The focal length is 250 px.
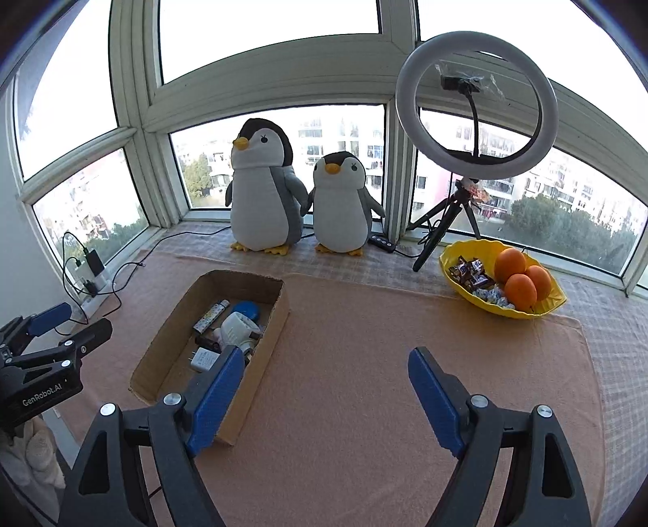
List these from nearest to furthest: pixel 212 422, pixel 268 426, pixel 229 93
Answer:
pixel 212 422, pixel 268 426, pixel 229 93

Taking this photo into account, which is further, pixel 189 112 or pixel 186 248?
pixel 186 248

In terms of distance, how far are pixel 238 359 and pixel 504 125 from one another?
56.4cm

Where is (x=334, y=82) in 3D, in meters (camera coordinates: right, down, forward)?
(0.017, -0.368, 0.355)

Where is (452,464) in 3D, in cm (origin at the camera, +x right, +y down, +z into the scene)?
(15.8, 22.6, 21.7)

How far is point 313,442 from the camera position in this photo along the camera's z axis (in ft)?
0.859

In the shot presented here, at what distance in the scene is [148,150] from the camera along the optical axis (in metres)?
0.547

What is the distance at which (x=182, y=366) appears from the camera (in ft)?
1.109

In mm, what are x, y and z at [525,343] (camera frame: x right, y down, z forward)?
(354, 110, 328)

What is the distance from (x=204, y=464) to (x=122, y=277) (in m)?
0.567

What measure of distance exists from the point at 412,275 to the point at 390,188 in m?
0.191

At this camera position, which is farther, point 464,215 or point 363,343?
point 464,215

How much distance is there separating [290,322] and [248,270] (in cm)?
18.0

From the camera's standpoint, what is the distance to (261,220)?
517 millimetres

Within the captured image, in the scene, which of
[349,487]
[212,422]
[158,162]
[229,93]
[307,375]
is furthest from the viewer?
[158,162]

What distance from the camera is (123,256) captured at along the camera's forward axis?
0.584 m

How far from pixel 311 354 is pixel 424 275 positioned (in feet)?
0.906

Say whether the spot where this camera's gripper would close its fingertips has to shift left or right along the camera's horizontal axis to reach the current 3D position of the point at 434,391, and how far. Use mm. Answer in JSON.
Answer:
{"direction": "right", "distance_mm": 41}

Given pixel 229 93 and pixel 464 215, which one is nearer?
pixel 229 93

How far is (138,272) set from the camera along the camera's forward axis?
1.792 ft

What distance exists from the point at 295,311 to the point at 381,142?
1.285 feet

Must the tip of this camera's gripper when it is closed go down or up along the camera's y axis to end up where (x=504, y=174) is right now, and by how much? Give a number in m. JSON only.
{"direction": "up", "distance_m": 0.214}

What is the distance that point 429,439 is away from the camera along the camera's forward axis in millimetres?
250

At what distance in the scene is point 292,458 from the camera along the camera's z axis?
0.808 ft

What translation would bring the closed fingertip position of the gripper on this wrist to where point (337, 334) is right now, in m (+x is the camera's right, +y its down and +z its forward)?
(0.018, 0.046, 0.257)

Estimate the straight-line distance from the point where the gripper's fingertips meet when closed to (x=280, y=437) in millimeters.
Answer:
220

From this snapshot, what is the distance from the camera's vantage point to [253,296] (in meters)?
0.436
